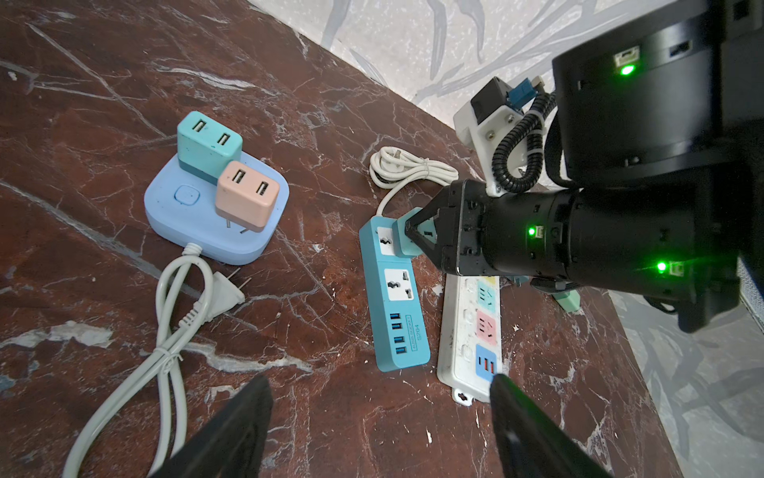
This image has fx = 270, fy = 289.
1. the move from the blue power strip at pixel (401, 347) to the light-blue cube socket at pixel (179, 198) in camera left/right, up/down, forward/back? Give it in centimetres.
left by 18.7 centimetres / up by 13.4 centimetres / back by 5.0 centimetres
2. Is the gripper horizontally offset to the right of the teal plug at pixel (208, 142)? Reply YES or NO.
YES
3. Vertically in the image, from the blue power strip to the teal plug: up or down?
up
